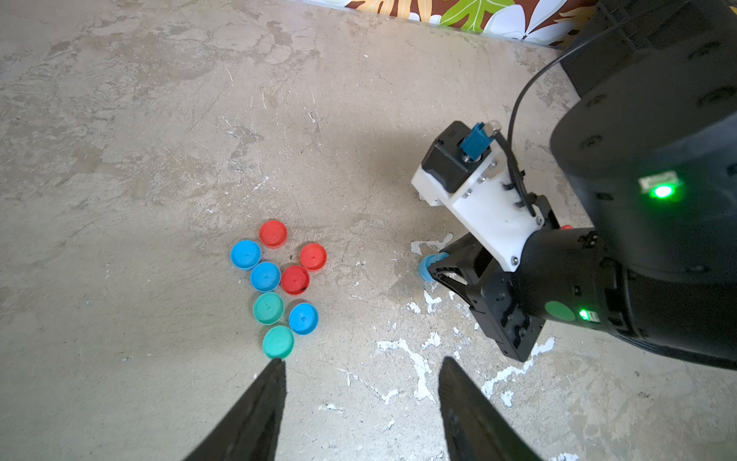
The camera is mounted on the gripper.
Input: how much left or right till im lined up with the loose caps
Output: Best guess: 8.3 cm left.
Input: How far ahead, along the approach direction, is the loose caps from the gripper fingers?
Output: 13.1 cm ahead.
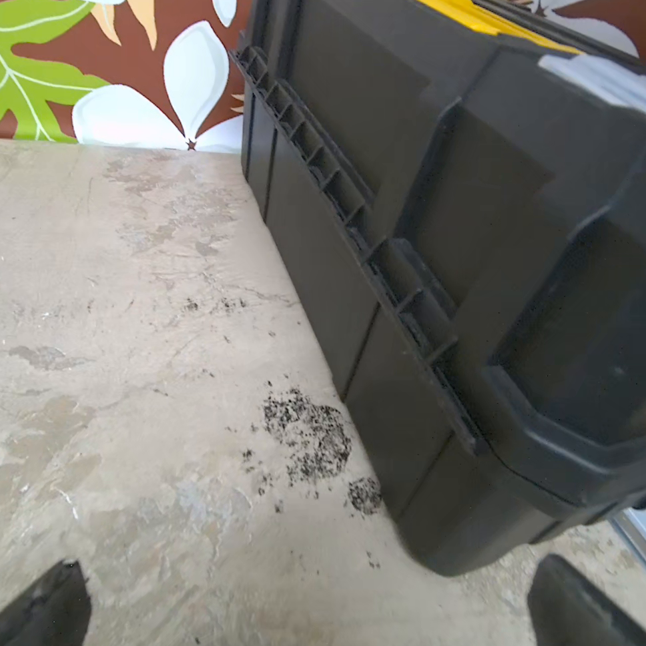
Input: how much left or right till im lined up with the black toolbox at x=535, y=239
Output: Best guess: 6.3 cm right.
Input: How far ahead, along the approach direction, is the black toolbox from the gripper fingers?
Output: 6.2 cm ahead.
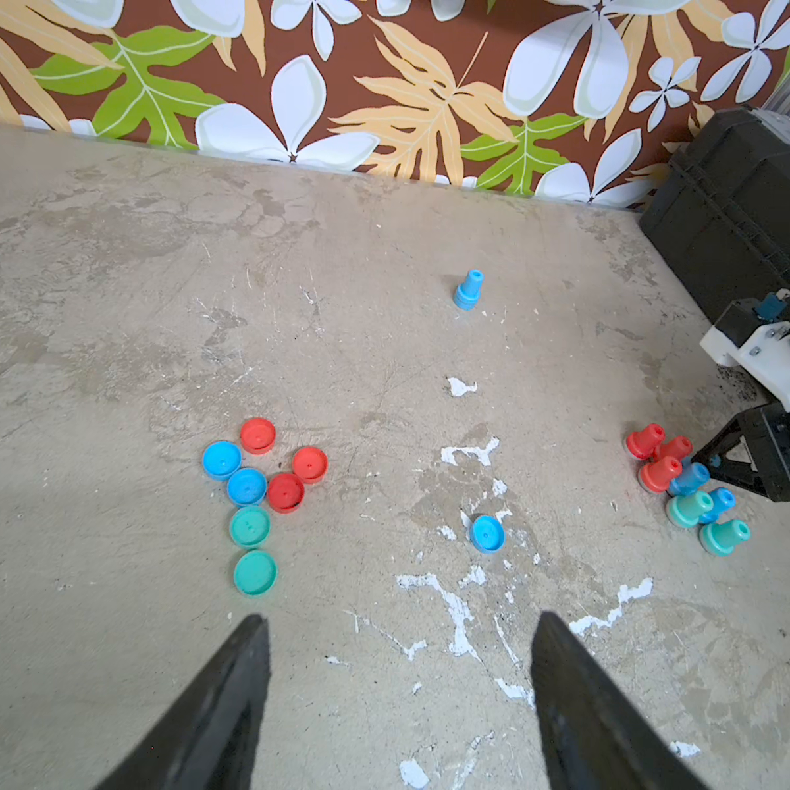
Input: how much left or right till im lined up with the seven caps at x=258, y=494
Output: Best guess: 10.4 cm left.
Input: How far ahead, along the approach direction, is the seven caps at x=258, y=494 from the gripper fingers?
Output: 18.6 cm ahead.
